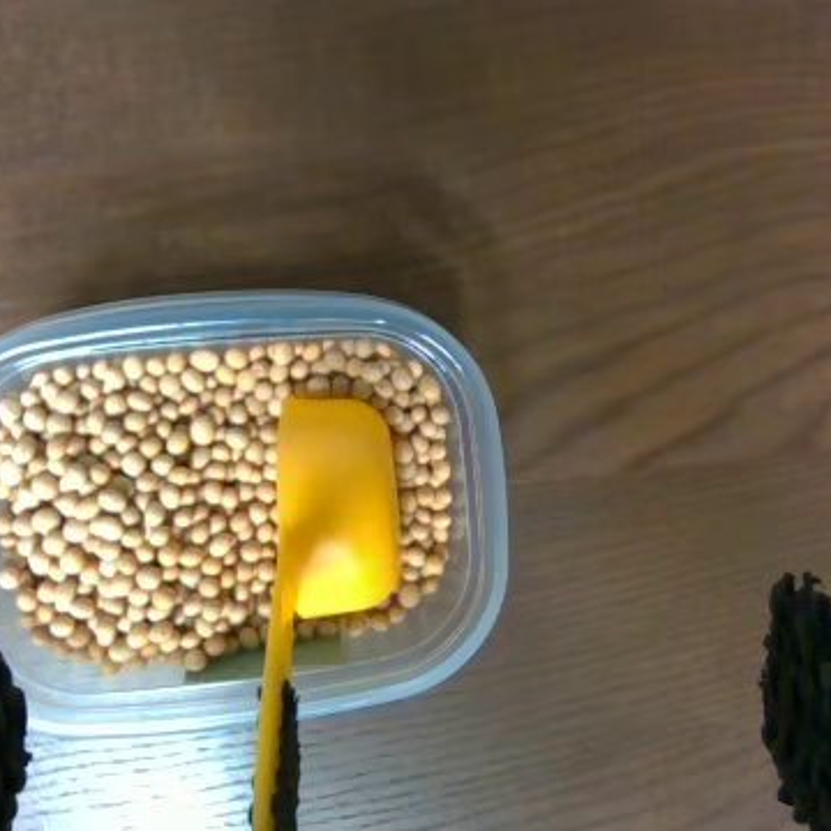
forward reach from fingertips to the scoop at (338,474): 4.4 inches
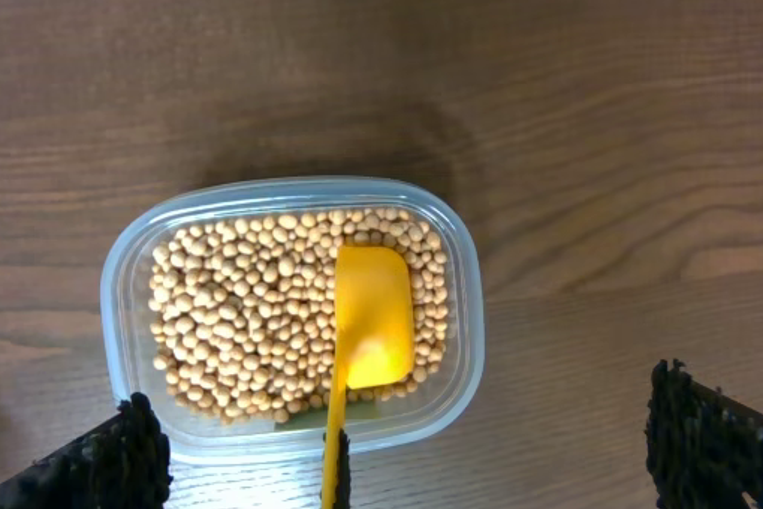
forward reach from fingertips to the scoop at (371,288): 4.5 inches
